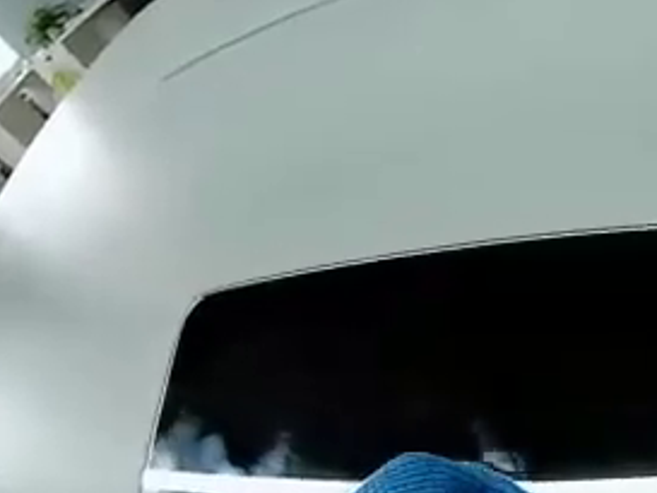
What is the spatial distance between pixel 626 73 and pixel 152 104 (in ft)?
1.39

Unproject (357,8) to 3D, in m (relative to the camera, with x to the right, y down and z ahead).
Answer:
(0.016, -0.199, 0.386)

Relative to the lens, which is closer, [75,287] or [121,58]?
[75,287]

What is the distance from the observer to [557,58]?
23.3 cm

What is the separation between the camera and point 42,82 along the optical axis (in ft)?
13.10

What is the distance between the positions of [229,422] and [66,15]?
15.863 ft

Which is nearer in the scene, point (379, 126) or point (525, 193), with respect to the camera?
point (525, 193)

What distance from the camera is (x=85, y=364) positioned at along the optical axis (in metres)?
0.27

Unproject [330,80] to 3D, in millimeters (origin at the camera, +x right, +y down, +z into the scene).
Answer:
(-1, -109, 317)

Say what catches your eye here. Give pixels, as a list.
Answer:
- mirror (475, 366)

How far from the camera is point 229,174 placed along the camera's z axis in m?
0.30

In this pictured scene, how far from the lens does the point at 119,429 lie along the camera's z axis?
0.734 feet

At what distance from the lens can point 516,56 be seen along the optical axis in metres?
0.25

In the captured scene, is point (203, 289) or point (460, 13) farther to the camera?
point (460, 13)

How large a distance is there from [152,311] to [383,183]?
13.8 cm

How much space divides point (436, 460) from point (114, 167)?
41.7cm

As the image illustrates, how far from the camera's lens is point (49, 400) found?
0.28 m

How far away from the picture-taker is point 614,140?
7.19 inches
